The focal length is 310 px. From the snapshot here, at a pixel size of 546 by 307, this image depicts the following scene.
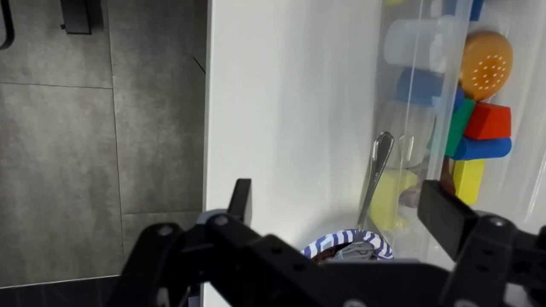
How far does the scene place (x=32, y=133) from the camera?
1005mm

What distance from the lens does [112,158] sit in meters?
1.10

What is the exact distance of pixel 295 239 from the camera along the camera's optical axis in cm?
34.3

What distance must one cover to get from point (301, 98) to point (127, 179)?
3.364ft

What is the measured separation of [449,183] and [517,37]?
166 mm

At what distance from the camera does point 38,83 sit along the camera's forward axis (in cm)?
96.1

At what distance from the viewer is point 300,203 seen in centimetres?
32.9

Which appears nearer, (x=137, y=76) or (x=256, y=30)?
(x=256, y=30)

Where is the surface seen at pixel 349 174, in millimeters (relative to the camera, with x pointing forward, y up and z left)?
(333, -21, -79)

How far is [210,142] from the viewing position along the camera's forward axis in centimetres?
27.9

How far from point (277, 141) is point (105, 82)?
0.93 metres

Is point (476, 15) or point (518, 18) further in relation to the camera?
point (518, 18)

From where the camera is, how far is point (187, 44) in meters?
1.03

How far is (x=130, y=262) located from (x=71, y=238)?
131.9 centimetres

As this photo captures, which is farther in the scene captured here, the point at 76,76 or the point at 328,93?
the point at 76,76

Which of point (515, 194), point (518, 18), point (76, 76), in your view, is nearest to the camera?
point (518, 18)

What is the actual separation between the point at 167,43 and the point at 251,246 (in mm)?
1061

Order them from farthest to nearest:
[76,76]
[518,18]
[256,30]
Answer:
[76,76], [518,18], [256,30]

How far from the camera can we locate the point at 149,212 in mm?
1199

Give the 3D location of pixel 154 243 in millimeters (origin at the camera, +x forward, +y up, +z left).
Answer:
(101, -29, 39)

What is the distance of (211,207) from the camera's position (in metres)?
0.30

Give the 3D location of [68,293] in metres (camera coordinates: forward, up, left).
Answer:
(1.224, -0.541, 0.808)

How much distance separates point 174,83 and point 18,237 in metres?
0.78
